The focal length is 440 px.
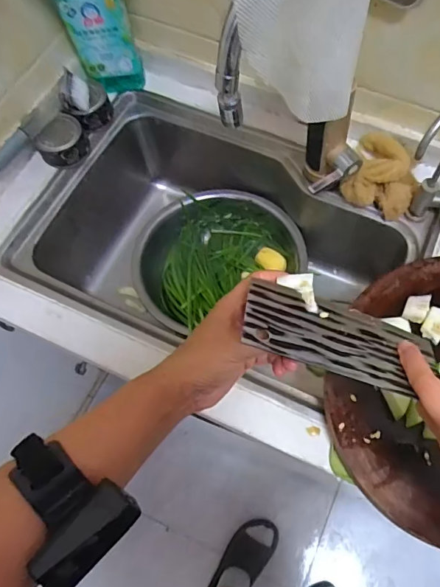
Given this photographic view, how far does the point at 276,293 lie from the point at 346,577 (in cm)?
113.7

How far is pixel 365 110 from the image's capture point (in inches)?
28.91

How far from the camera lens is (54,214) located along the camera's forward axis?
0.80 m

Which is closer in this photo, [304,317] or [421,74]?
[304,317]

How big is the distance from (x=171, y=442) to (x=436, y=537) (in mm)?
939

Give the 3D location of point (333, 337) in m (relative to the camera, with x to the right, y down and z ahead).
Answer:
(0.091, 0.035, 0.346)

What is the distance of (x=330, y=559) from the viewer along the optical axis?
1.16 m

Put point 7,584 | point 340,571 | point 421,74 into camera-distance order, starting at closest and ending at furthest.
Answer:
point 7,584, point 421,74, point 340,571

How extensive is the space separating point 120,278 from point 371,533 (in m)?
0.96

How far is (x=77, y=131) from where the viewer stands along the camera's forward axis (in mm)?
805

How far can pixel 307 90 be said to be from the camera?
521 millimetres

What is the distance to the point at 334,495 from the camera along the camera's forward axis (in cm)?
121.2

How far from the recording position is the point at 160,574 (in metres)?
1.21

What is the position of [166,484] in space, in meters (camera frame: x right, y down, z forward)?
(-0.151, 0.551, 1.276)

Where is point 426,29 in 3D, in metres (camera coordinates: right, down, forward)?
(0.271, -0.346, 0.570)

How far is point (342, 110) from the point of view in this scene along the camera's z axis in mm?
544

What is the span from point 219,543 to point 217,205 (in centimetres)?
93.1

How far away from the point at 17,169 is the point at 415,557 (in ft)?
4.32

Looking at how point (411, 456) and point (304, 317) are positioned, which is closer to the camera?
point (304, 317)

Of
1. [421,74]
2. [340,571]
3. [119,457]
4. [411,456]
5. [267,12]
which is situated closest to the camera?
[119,457]

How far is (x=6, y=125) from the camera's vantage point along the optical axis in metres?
0.78

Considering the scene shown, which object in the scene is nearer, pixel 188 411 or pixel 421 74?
pixel 188 411

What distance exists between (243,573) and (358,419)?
821 mm
